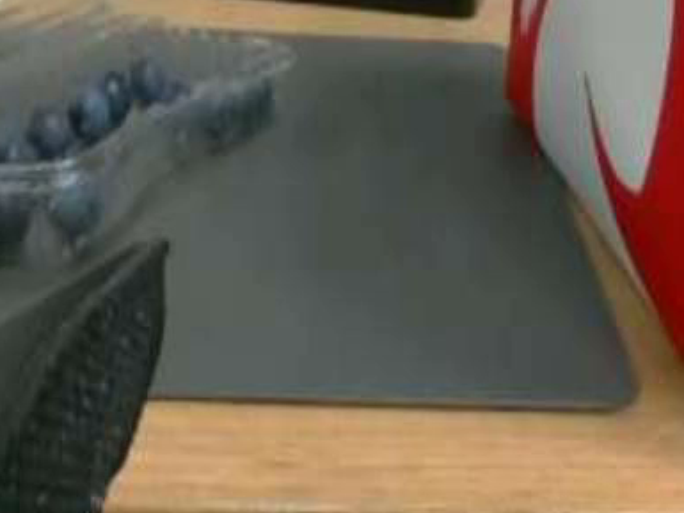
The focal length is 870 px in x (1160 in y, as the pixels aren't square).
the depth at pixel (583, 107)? About 0.322 meters from the camera.
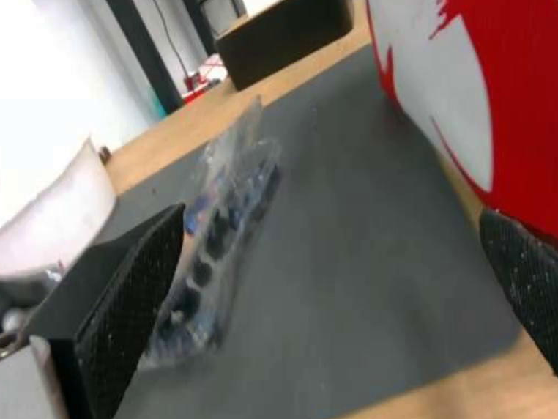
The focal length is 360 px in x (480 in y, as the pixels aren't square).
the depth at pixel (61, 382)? About 0.071 meters from the camera.
